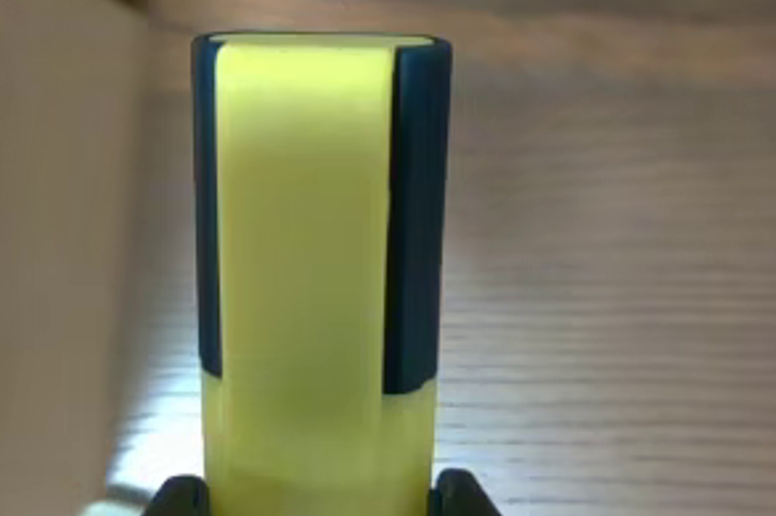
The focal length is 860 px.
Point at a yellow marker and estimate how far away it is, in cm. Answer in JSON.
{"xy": [321, 104], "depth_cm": 7.3}
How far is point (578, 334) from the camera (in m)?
0.229
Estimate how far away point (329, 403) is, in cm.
7.8
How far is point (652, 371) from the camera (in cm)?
22.8
